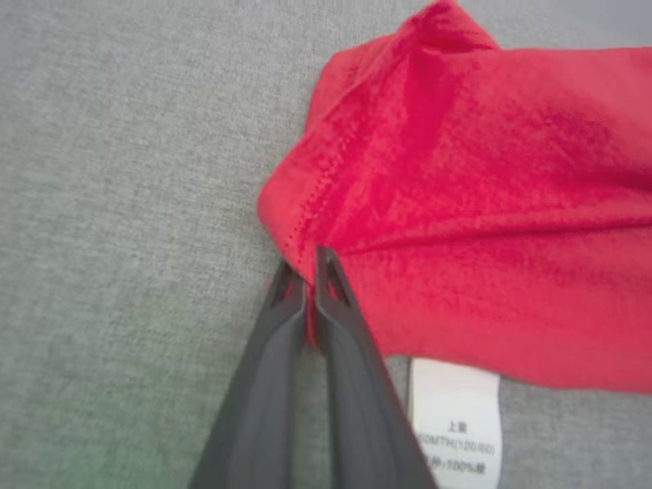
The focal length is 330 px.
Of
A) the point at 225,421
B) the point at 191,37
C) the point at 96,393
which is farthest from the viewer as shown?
the point at 191,37

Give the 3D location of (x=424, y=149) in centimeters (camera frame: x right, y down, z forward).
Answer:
(3.4, -3.3, 11.4)

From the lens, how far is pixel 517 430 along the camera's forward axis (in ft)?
0.326

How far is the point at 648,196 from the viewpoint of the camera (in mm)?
119

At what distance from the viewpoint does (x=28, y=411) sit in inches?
2.93

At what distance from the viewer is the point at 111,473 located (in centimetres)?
7.5

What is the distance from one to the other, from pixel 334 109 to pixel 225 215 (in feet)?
0.162

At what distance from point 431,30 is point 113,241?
133 millimetres

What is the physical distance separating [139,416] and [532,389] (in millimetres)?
112

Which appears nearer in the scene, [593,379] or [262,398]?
[262,398]

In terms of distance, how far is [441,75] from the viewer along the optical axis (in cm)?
11.9

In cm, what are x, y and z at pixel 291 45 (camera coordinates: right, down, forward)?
(-1.5, -8.6, 13.9)

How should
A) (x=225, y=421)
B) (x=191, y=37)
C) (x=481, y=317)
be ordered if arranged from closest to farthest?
(x=225, y=421) < (x=481, y=317) < (x=191, y=37)

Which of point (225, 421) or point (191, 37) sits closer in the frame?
point (225, 421)

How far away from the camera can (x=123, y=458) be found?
76 millimetres

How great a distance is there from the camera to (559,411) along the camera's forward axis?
10.4 centimetres

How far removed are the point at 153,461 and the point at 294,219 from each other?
0.069 meters

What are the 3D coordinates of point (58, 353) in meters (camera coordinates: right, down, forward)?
(-0.066, 0.027, 0.080)

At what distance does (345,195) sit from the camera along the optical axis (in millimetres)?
104

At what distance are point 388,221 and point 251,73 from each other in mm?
80

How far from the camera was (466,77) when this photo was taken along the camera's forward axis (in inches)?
4.60

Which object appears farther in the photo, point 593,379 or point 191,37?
point 191,37

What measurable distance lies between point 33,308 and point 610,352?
16.8cm
